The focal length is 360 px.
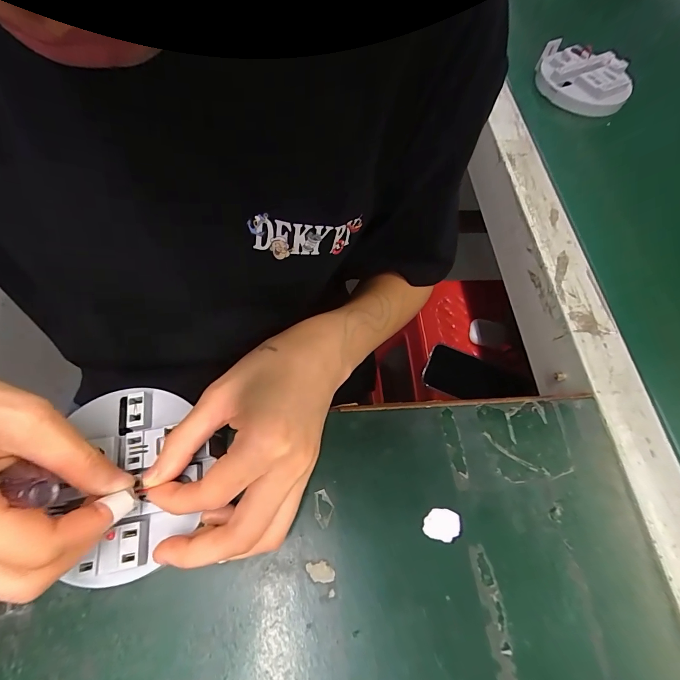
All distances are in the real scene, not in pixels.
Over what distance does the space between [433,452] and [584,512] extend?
9.3 centimetres

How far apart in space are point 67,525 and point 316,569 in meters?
0.12

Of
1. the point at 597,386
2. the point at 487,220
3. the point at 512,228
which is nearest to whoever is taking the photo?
the point at 597,386

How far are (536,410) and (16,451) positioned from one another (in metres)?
0.29

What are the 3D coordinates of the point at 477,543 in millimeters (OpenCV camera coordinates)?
(80, 118, 207)

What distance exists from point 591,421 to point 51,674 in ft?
1.10

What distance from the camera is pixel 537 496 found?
219 millimetres

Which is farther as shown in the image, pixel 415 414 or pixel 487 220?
pixel 487 220

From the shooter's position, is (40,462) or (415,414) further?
(415,414)

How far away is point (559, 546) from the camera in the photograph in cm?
20.9

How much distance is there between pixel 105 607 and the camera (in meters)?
0.19

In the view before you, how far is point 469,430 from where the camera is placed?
0.23 m

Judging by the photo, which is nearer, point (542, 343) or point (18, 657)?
point (18, 657)

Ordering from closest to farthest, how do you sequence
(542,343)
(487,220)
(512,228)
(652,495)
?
1. (652,495)
2. (542,343)
3. (512,228)
4. (487,220)

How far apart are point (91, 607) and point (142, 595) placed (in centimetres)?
2.5

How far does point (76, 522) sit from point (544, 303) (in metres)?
0.34

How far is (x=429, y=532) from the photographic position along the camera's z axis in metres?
0.21

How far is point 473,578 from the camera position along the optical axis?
0.20 m

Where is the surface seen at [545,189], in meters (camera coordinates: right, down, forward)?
(0.191, -0.140, 0.331)

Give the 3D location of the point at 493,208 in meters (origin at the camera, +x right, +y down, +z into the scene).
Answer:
(0.159, -0.136, 0.368)

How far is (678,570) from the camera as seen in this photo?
0.20 metres

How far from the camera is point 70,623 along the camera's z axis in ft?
0.61

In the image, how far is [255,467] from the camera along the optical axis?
16.5 centimetres
